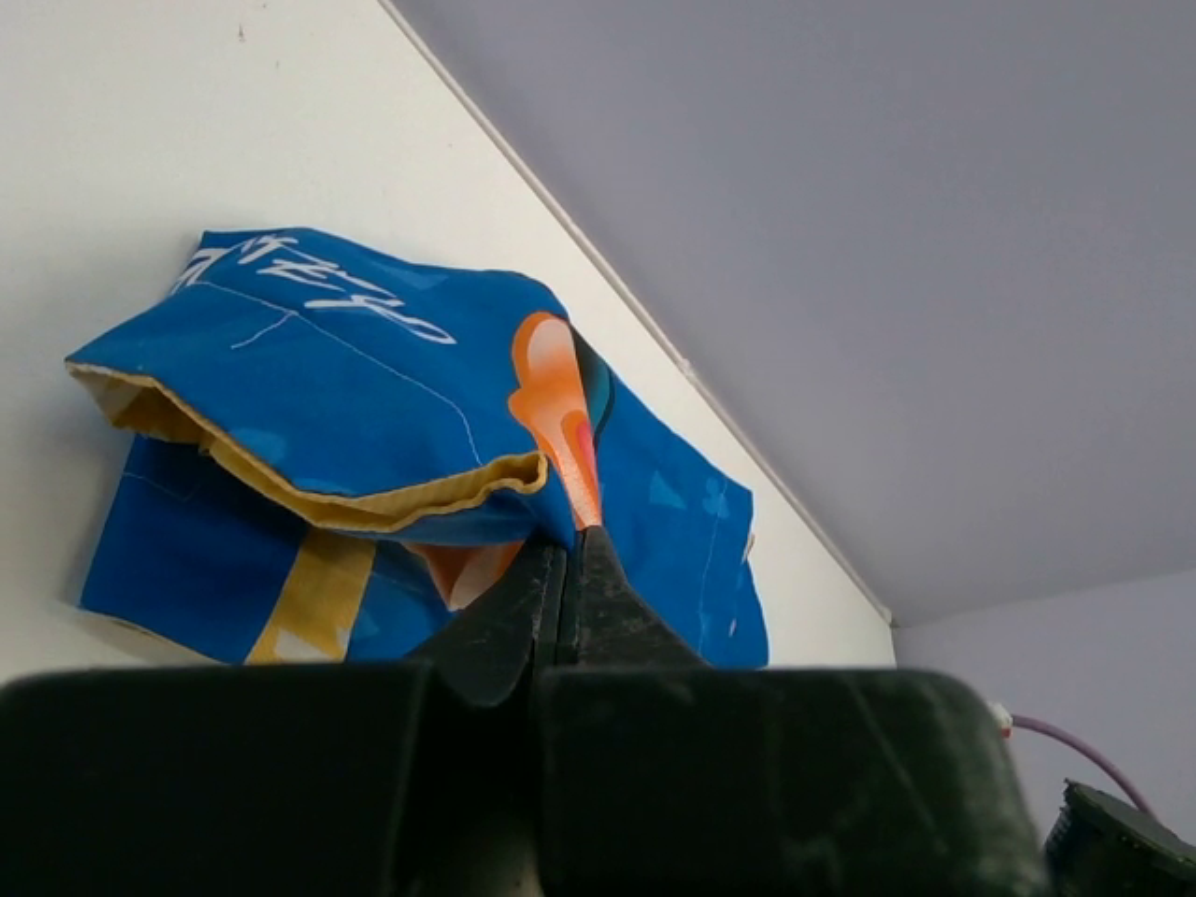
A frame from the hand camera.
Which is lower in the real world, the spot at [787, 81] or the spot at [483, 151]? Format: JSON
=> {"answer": "spot at [483, 151]"}
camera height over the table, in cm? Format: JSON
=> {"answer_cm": 24.7}
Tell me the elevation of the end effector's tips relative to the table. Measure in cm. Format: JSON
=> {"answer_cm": 16.3}
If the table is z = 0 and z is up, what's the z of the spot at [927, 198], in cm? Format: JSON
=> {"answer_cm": 24.0}
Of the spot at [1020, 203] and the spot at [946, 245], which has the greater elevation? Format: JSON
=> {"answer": "spot at [1020, 203]"}
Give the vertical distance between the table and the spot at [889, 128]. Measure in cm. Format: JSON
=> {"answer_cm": 23.6}
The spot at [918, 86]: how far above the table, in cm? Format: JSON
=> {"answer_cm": 26.3}
